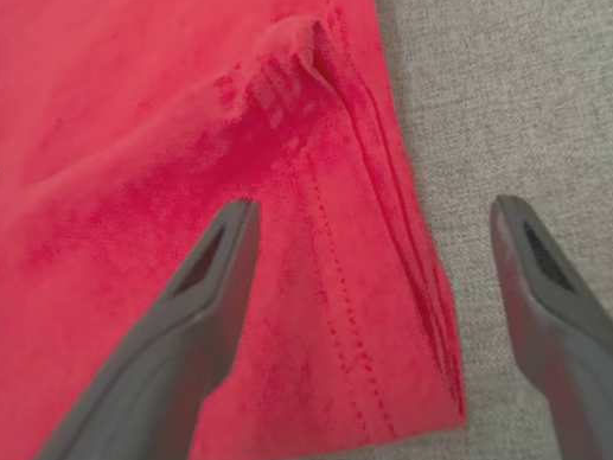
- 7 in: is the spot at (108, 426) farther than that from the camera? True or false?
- false
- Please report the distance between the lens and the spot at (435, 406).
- about 11.5 cm
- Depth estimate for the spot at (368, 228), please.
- about 13.7 cm
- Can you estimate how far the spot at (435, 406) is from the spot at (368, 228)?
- about 4.3 cm
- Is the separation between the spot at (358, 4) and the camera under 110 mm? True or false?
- false
